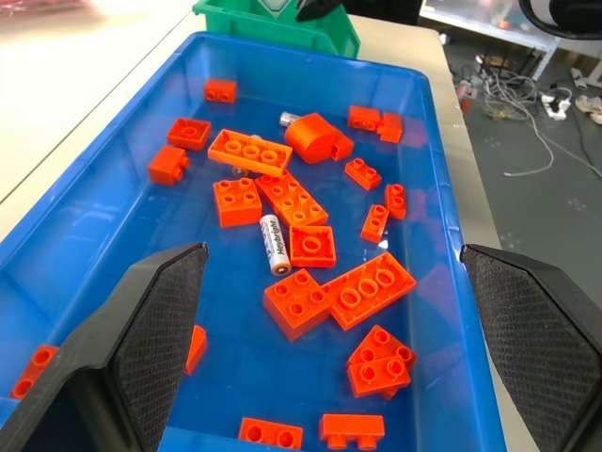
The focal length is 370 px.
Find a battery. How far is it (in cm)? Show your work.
Location: (272, 244)
Opposite edges: (266, 214), (282, 272)
Size in the image = √((282 − 266)² + (272 − 214)²) = 60 px
True size ≈ 4.4 cm
Distance from the camera = focal length × true size ÷ size in the image = 370 × 4.4 ÷ 60 = 27.1 cm
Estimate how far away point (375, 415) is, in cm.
18.4
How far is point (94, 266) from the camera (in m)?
0.233
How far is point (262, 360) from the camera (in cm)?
21.1
